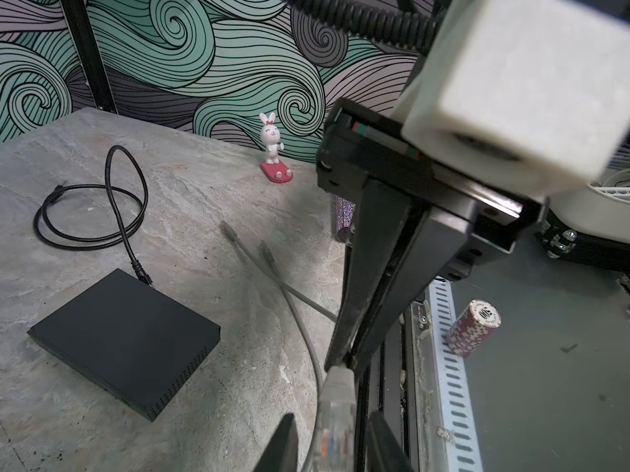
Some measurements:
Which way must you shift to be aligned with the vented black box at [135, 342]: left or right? left
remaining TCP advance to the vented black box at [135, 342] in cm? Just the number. 17.7
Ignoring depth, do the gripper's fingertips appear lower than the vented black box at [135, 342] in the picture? yes
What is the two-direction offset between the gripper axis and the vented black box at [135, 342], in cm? left: 20.6, down: 12.2
